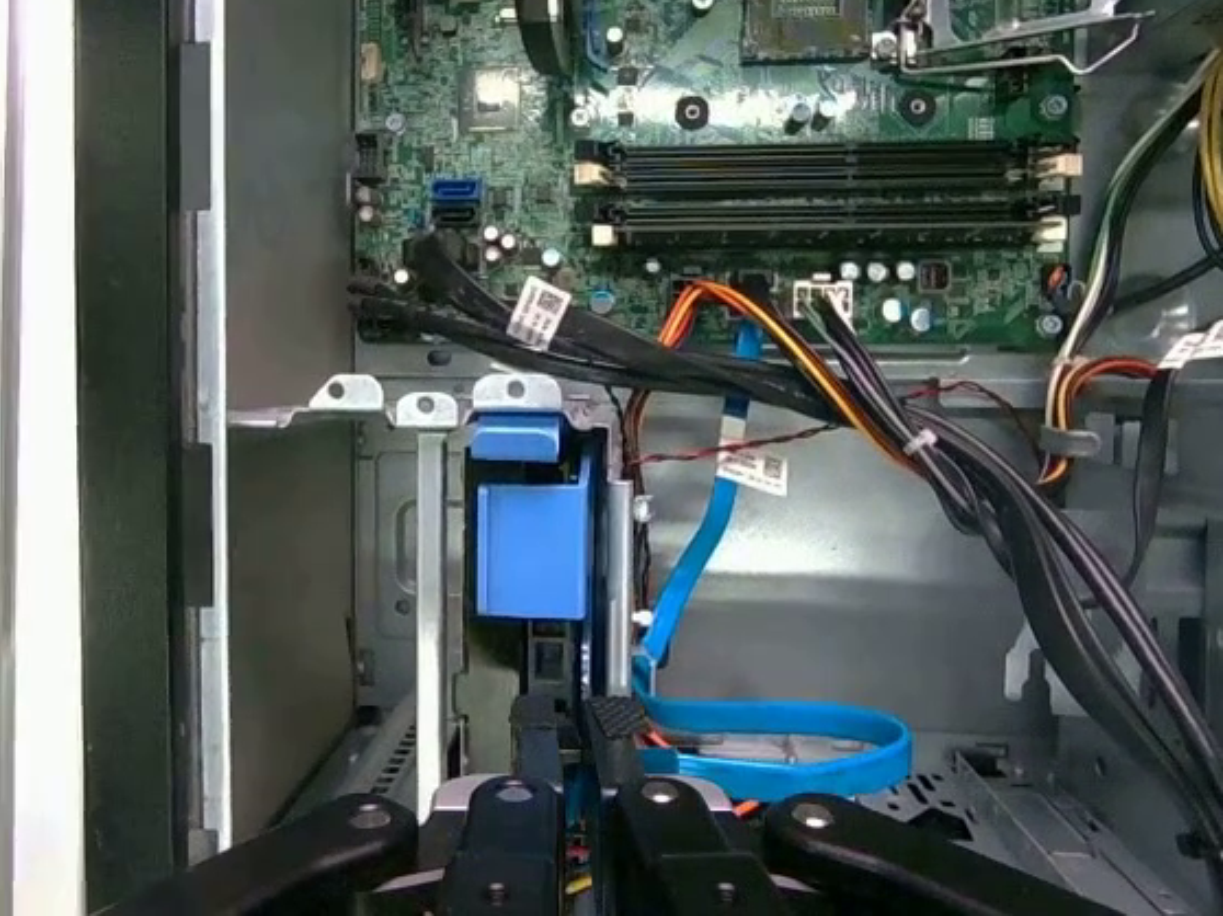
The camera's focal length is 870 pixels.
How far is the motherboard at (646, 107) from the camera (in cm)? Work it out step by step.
Physical span ≈ 24.7 cm
Opposite edges: (358, 107), (1075, 107)
Span in the image = 1075 − 358 = 717 px
Depth = focal length × physical span ÷ span in the image = 870 × 24.7 ÷ 717 = 30.0 cm
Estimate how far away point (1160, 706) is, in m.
0.20
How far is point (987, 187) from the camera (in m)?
0.28
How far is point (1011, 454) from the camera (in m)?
0.30
